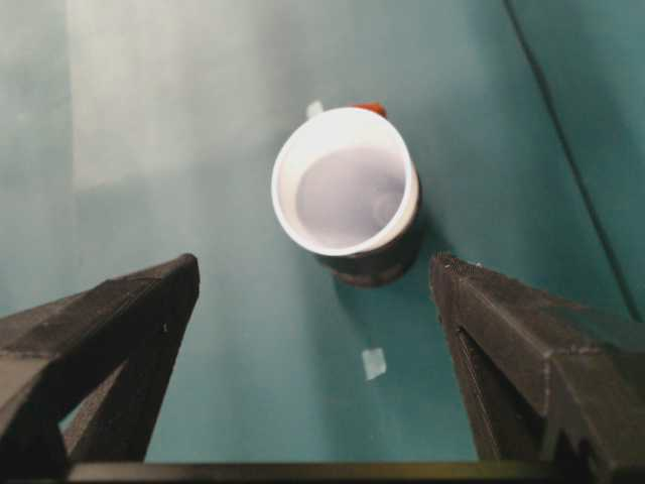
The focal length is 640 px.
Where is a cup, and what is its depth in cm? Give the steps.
Pixel: (346, 189)
Edge pixels: (315, 116), (383, 283)
Size in the image = sqrt((383 - 315)^2 + (283 - 116)^2) = 180 px
Real size ≈ 10.4 cm
Distance from the camera = focal length * real size / size in the image = 640 * 10.4 / 180 = 37.0 cm
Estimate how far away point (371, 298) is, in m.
0.395
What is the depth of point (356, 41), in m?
0.466
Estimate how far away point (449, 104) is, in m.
0.434
